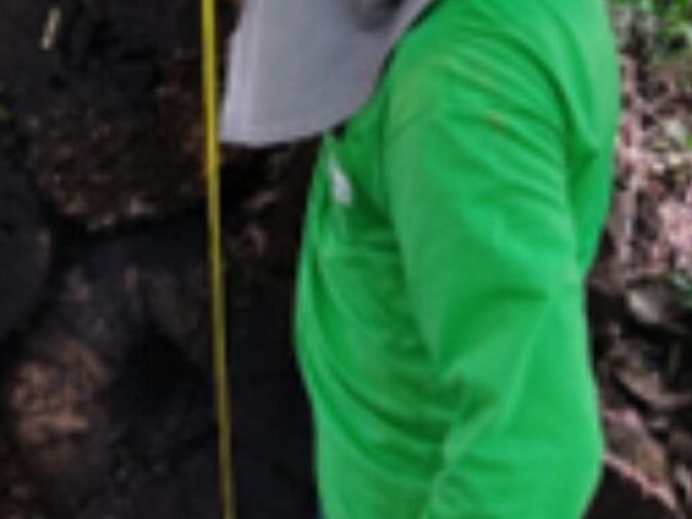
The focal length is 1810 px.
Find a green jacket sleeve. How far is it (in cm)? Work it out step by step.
Position in the image: (496, 283)
Edges: (468, 42), (527, 517)
Span in pixels = sqrt((527 - 468)**2 + (517 - 42)**2) = 479 px
True span ~ 48.7 cm
Distance from the camera = focal length * true span / span in pixels = 1810 * 48.7 / 479 = 184.0 cm
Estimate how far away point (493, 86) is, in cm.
182.4
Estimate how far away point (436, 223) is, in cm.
183.9
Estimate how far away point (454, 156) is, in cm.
181.9
